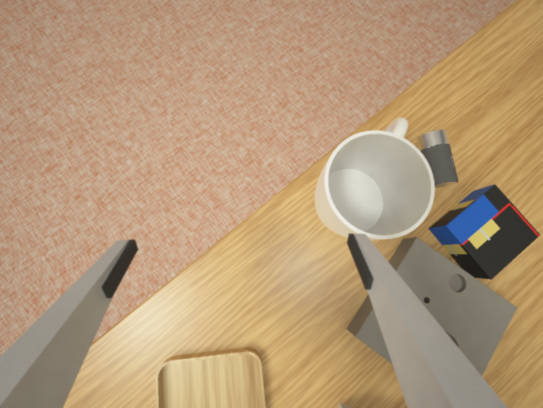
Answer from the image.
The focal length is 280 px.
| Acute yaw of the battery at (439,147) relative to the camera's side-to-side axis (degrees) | 83 |
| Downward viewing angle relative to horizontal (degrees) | 80 |
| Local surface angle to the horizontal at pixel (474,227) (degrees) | 0 |
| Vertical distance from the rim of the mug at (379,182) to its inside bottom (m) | 0.07 |
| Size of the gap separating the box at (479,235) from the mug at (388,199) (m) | 0.04 |
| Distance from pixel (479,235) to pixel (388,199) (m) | 0.08 |
